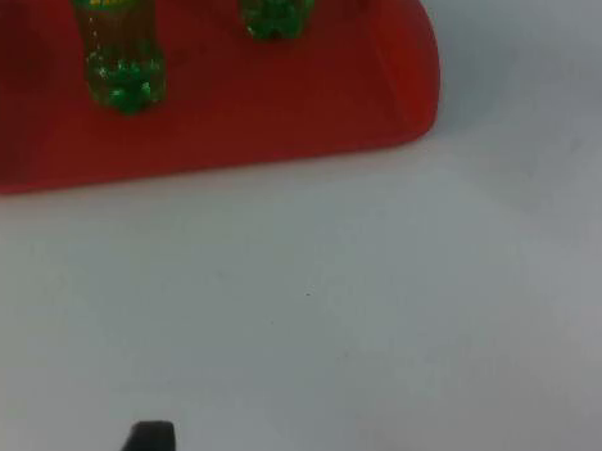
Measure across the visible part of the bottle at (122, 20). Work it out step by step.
Actual size: about 5.5 cm
Opposite edges: (78, 26), (155, 16)
Size in pixels = sqrt((155 - 78)^2 + (26 - 16)^2) = 78 px
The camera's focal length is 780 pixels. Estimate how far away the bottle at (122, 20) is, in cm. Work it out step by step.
Depth = focal length * actual size / size in pixels = 780 * 5.5 / 78 = 55.0 cm
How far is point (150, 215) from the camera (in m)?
0.548
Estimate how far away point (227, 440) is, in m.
0.435
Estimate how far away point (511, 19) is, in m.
0.666
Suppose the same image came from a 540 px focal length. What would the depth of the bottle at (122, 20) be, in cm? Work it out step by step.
Depth = focal length * actual size / size in pixels = 540 * 5.5 / 78 = 38.1 cm
